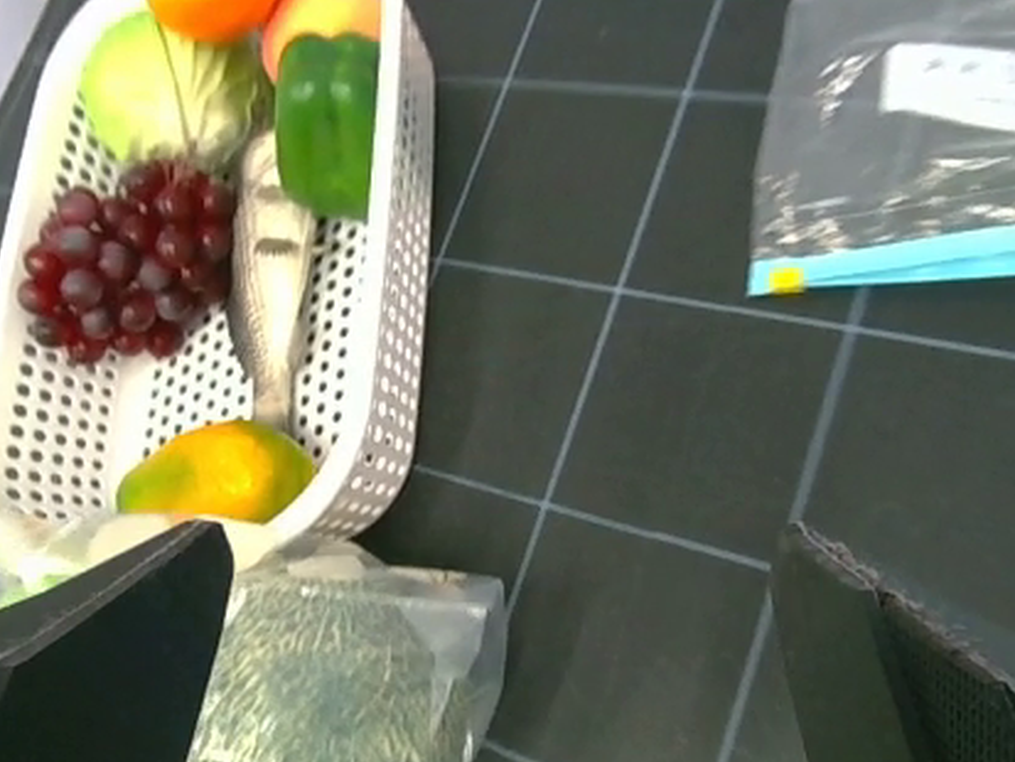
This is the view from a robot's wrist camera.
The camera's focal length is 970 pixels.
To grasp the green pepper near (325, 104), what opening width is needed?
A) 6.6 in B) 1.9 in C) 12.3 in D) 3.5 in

B

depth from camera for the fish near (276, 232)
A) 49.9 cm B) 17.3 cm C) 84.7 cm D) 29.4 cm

A

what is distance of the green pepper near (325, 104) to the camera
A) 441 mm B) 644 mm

A

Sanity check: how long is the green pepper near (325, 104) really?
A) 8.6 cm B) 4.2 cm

A

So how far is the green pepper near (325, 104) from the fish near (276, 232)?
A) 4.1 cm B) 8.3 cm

B

